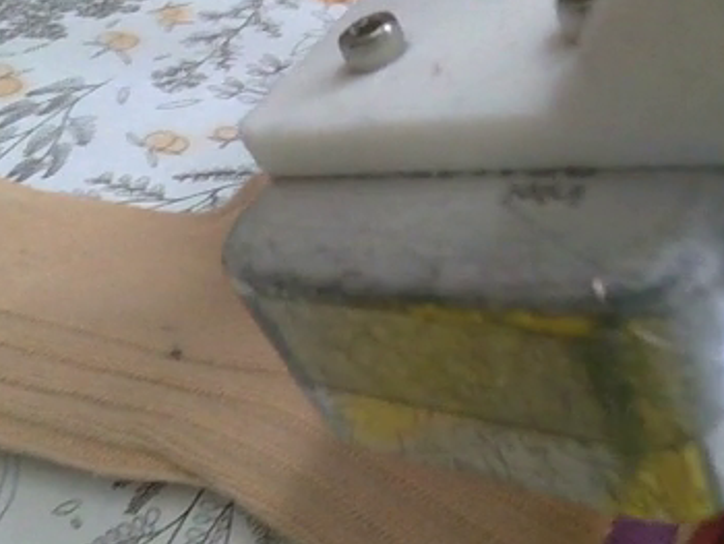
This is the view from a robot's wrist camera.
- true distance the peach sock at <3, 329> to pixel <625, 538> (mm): 129
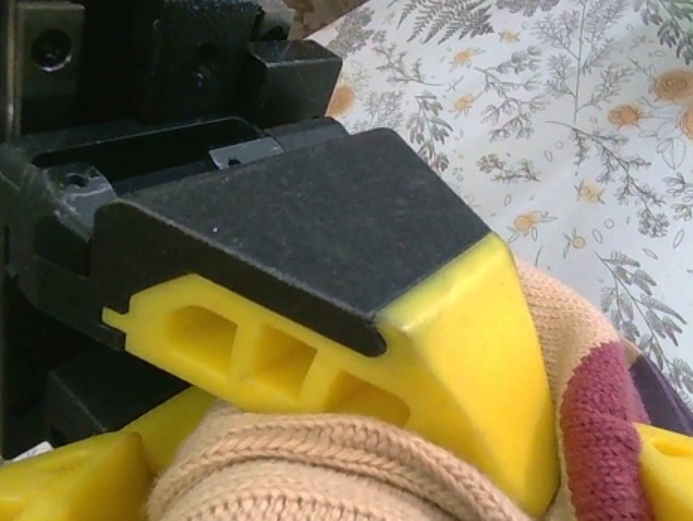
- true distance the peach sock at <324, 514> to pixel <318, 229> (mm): 34
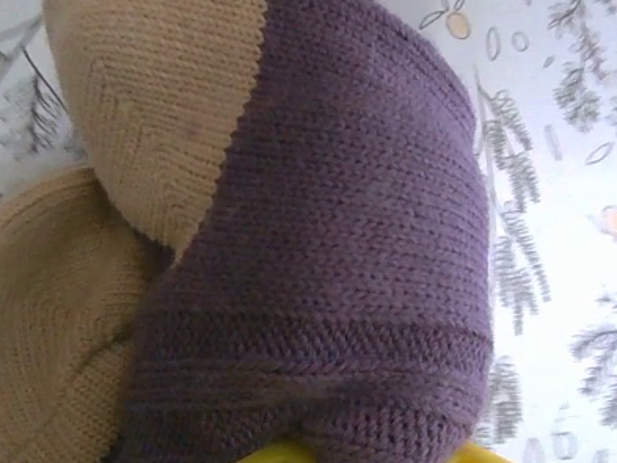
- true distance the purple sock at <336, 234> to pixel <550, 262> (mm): 104
